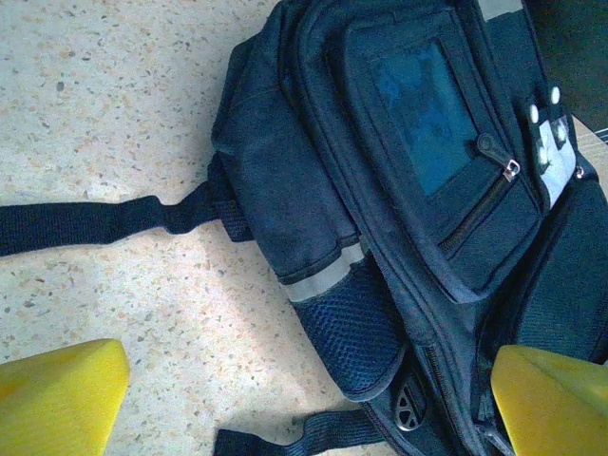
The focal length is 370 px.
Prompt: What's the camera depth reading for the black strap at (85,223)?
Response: 18.4 centimetres.

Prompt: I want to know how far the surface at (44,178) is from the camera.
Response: 18.0 centimetres.

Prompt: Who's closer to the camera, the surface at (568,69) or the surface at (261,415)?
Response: The surface at (261,415).

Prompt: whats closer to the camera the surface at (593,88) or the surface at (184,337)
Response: The surface at (184,337).

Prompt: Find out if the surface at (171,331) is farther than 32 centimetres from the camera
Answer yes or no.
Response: No.

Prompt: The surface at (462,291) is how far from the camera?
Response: 20.3 centimetres.

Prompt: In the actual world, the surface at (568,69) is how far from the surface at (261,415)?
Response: 51.8 centimetres.

